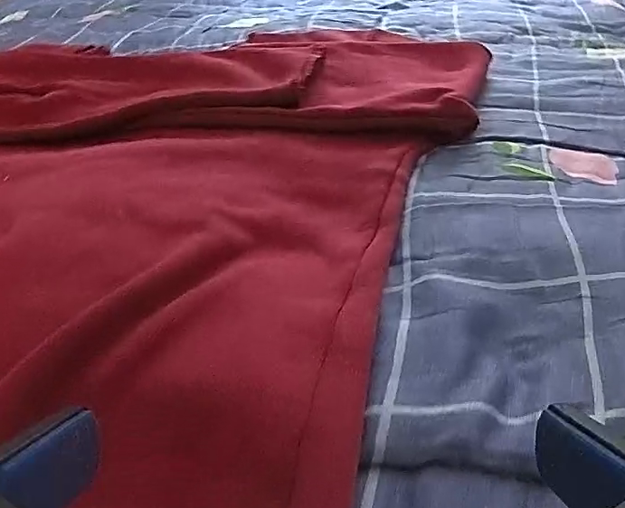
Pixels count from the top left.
[INFO] farther of the spot at pixel [355, 268] and the spot at pixel [212, 133]: The spot at pixel [212, 133]
[INFO] estimated depth of the spot at pixel [367, 38]: 49.3 cm
[INFO] the spot at pixel [563, 351] z distance from camera: 20.8 cm
[INFO] the spot at pixel [29, 14] depth from viewpoint: 81.8 cm
[INFO] closer: the spot at pixel [454, 444] or the spot at pixel [493, 254]: The spot at pixel [454, 444]
